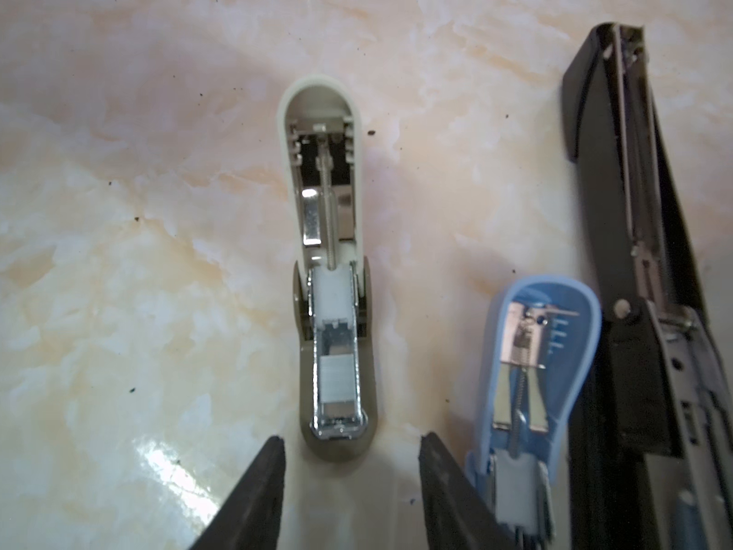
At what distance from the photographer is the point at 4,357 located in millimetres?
113

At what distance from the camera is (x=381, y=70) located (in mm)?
178

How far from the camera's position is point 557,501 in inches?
4.24

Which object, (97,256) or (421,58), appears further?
(421,58)

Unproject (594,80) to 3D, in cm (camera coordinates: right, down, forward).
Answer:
(10.8, -8.7, 15.2)

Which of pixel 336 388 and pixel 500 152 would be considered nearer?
pixel 336 388

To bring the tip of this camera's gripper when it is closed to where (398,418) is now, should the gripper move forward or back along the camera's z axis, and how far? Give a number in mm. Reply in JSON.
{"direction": "forward", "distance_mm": 20}

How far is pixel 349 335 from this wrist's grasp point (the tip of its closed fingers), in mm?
33

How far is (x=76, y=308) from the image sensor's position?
0.398 feet

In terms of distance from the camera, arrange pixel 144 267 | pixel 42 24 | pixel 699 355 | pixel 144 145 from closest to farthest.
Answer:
pixel 699 355, pixel 144 267, pixel 144 145, pixel 42 24

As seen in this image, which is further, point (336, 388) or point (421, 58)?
point (421, 58)

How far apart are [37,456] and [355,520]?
11.4 centimetres

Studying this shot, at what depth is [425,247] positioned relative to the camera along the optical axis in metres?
0.14

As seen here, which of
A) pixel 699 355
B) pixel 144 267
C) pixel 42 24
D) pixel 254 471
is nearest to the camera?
pixel 254 471

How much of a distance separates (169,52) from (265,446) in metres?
0.21

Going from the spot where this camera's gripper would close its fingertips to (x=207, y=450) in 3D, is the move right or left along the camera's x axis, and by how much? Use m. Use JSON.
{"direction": "left", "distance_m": 0.051}

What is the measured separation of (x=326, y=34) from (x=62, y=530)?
24.7 cm

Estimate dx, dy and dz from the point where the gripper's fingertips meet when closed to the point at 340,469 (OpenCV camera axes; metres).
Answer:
(-0.003, 0.013, 0.013)

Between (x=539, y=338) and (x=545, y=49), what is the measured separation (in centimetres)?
18.2

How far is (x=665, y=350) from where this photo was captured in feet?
0.32

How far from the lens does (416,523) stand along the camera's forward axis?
0.10 metres

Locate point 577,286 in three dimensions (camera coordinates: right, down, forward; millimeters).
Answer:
(57, 3, 86)

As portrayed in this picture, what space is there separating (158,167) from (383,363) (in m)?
0.14

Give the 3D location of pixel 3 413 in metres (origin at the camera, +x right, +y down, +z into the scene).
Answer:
(-0.135, 0.048, 0.106)

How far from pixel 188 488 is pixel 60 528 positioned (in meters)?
0.04

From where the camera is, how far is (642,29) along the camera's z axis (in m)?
0.15

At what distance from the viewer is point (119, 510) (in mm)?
99
